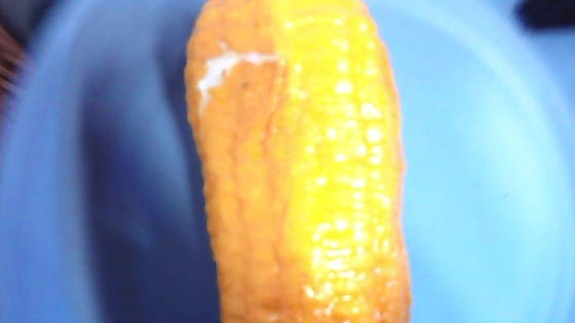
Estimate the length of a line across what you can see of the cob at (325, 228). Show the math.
Physical size ≈ 4.2 cm
Edge pixels: (210, 236), (400, 223)
Apparent size = √((400 − 210)² + (236 − 223)²) = 190 px
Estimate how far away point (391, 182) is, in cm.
10.2
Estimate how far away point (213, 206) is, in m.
0.10
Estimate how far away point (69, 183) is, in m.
0.13
